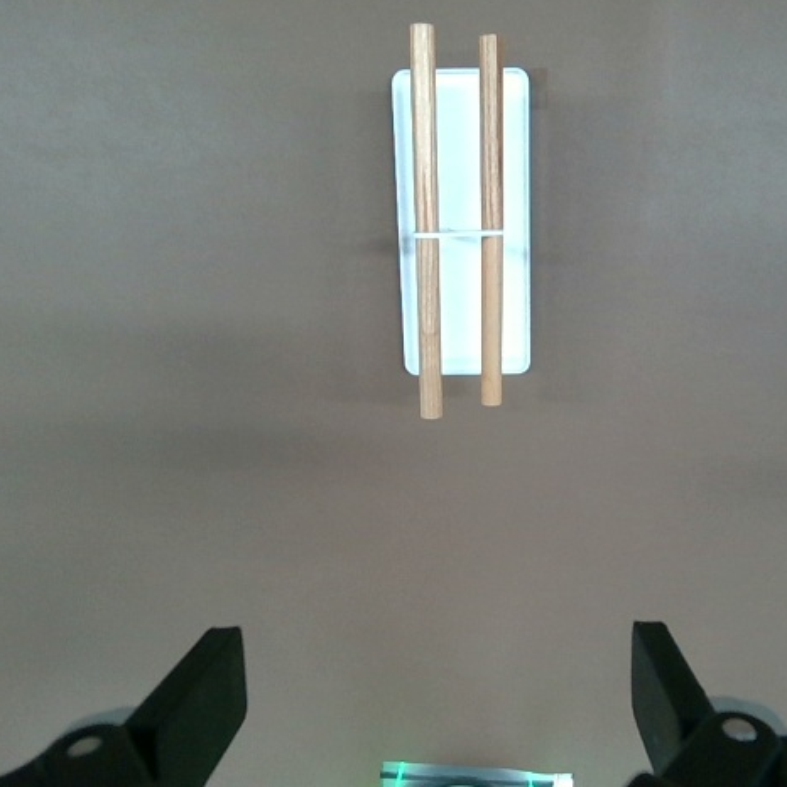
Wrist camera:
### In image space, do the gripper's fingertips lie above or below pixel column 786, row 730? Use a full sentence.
The gripper's fingertips appear above pixel column 786, row 730 in the photo.

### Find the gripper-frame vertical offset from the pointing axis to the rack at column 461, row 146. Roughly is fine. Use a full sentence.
In end-effector coordinates, the vertical delta from the gripper's pointing axis to the rack at column 461, row 146 is 0.22m up.

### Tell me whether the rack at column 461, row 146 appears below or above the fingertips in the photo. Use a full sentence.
In the photo, the rack at column 461, row 146 is above the fingertips.

